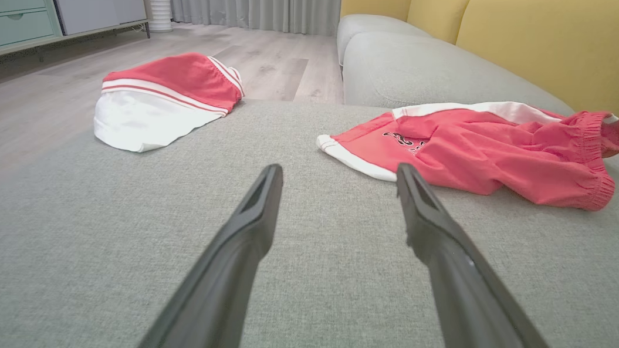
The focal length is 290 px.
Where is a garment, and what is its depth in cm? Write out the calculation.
Position in the image: (482, 146)
Edge pixels: (347, 130), (603, 161)
Apparent size = √((603 - 347)² + (161 - 130)²) = 258 px
True size ≈ 27.0 cm
Distance from the camera = focal length · true size / apparent size = 290 · 27.0 / 258 = 30.3 cm
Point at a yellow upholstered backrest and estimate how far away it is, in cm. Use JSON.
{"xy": [605, 39], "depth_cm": 70.3}
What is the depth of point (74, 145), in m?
0.320
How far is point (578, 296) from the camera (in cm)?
19.8
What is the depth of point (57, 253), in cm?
19.4
